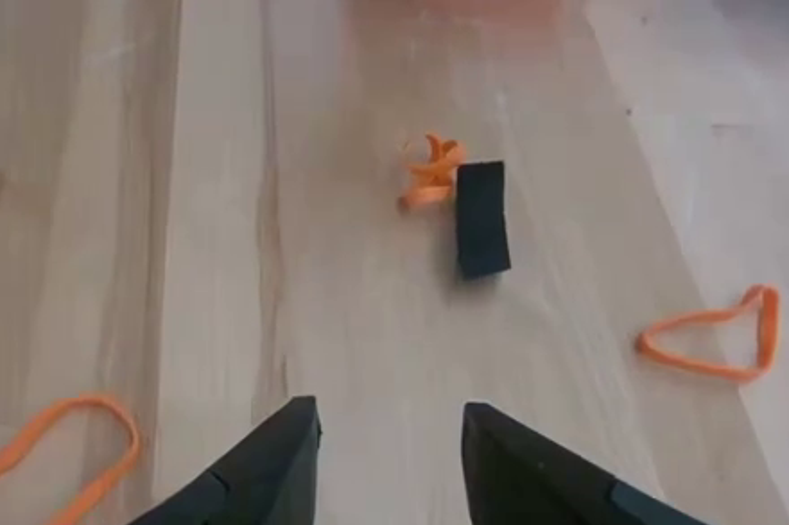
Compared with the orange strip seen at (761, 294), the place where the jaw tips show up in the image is lower.
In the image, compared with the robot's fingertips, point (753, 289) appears higher.
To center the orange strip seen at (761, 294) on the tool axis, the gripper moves 18.0 cm right and 2.5 cm down.
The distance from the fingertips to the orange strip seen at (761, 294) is 23.8 cm.
